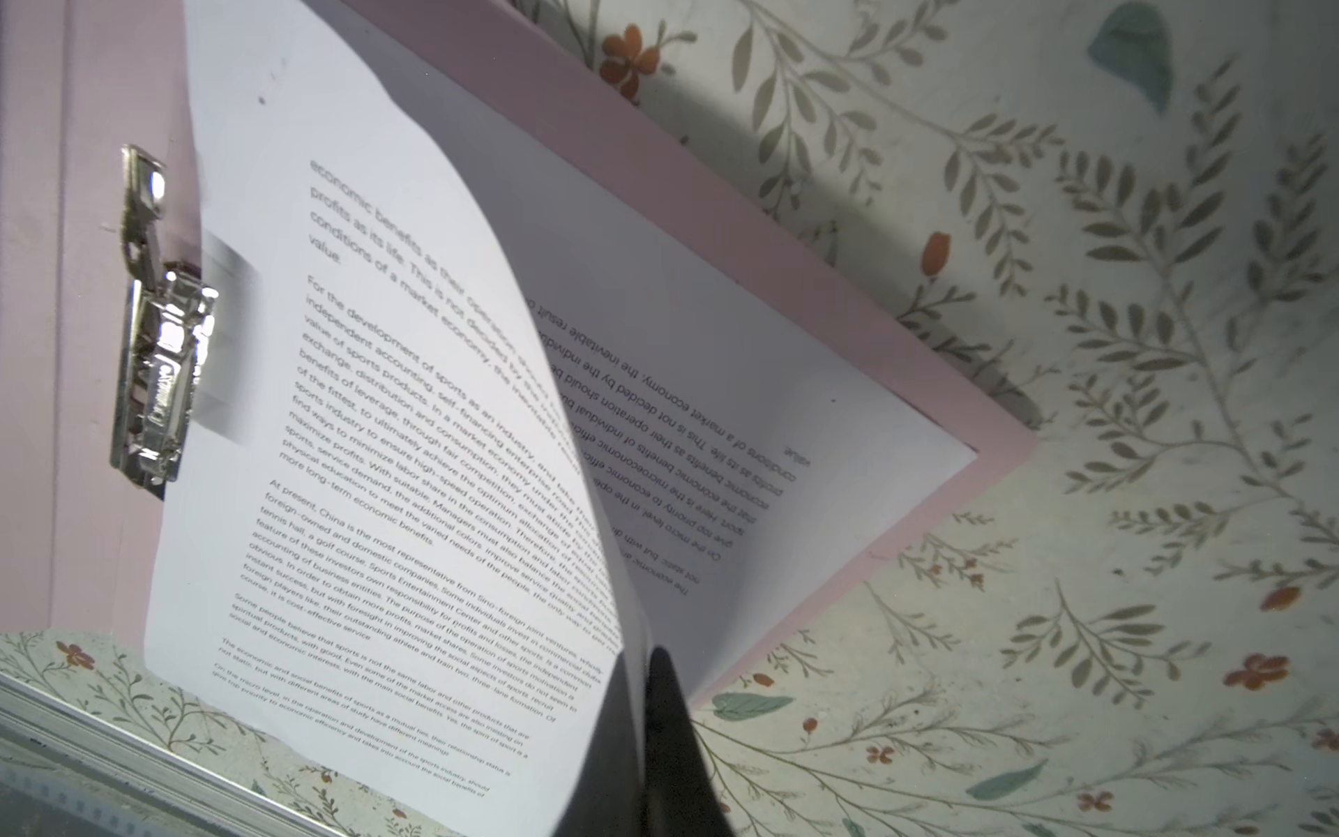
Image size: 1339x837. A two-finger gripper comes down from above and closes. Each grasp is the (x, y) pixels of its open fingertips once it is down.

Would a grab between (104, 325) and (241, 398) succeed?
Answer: Yes

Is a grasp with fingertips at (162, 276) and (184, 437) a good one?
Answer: No

